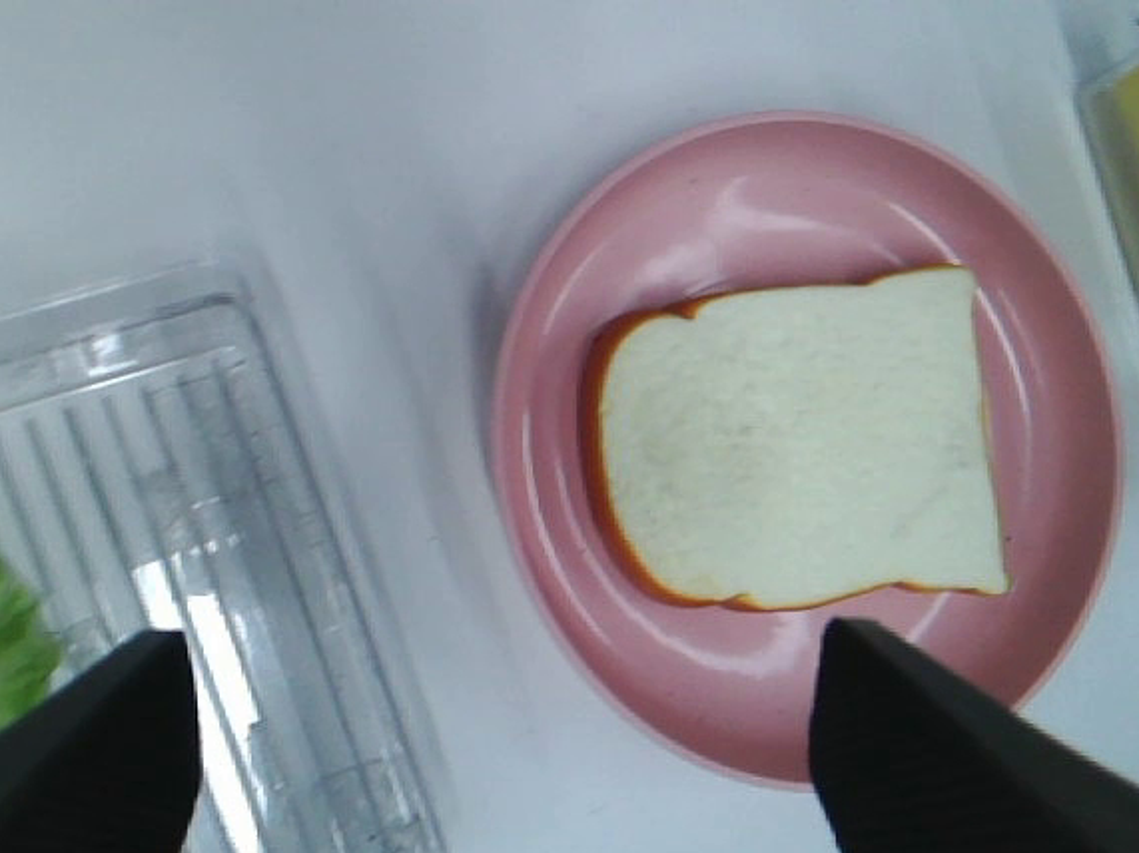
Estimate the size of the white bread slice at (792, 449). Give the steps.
Physical span ≈ 13.2 cm
Edge pixels: (588, 472), (984, 428)
Apparent span = √((984 - 588)² + (472 - 428)²) = 398 px
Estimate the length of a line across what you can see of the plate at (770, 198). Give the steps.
Physical span ≈ 20.1 cm
Edge pixels: (516, 543), (1093, 327)
Apparent span = √((1093 - 516)² + (543 - 327)²) = 616 px
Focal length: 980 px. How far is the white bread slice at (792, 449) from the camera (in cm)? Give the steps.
Depth = focal length · physical span / apparent span = 980 · 13.2 / 398 = 32.5 cm
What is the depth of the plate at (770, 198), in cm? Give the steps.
Depth = focal length · physical span / apparent span = 980 · 20.1 / 616 = 32.0 cm
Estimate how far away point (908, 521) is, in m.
0.315
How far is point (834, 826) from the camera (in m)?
0.116
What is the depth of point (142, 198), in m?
0.299
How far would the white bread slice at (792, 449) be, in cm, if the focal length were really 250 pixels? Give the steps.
Depth = focal length · physical span / apparent span = 250 · 13.2 / 398 = 8.3 cm
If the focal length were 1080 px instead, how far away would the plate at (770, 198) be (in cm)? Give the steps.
Depth = focal length · physical span / apparent span = 1080 · 20.1 / 616 = 35.2 cm
